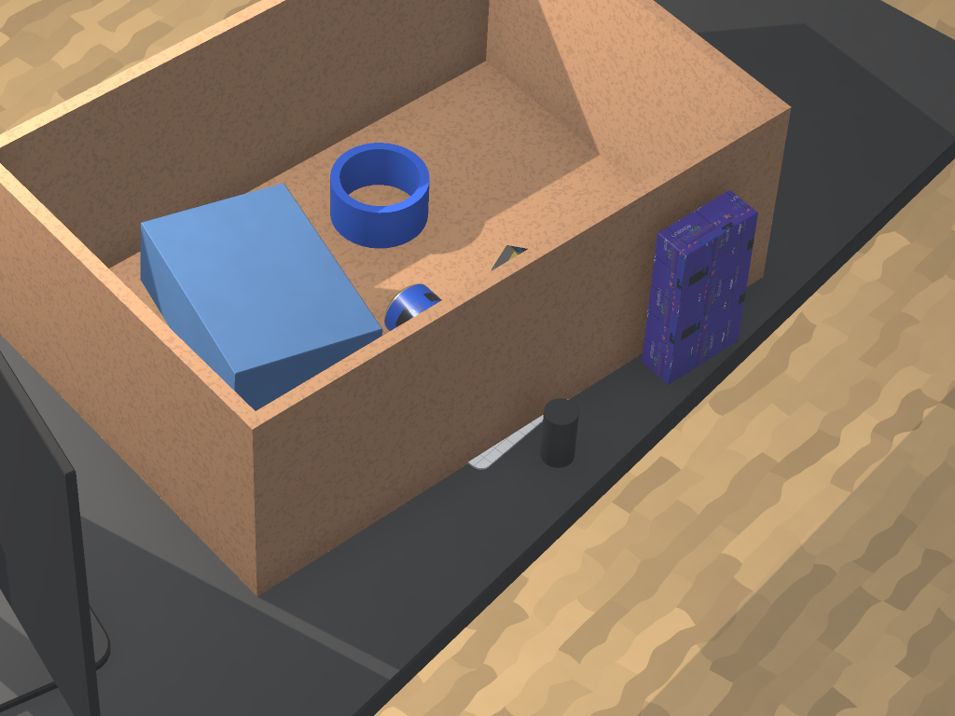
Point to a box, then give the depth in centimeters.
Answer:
(254, 292), 251.3 centimeters

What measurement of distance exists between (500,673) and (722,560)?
33.1 centimetres

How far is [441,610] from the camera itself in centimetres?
245.5

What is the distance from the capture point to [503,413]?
8.368 ft

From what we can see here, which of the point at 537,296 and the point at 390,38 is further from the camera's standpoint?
the point at 390,38

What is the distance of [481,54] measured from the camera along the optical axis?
289.6 centimetres

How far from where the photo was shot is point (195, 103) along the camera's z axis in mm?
2635

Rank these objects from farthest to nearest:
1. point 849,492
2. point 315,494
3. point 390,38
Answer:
point 849,492 > point 390,38 > point 315,494

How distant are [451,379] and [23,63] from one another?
6.129 ft

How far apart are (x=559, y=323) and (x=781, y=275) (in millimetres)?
305

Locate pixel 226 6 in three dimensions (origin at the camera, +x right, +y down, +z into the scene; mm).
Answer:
(-369, -516, 4256)

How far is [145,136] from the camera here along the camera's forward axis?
261.5 centimetres

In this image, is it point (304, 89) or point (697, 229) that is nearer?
point (697, 229)

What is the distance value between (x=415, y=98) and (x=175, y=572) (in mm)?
623

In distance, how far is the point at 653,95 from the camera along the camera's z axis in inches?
106.38

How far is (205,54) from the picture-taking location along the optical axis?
8.537 ft

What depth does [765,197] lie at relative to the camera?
8.642 feet

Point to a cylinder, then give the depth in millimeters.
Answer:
(559,433), 2528 millimeters

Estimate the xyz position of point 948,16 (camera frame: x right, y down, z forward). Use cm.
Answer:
(70.1, -50.8, 430.6)
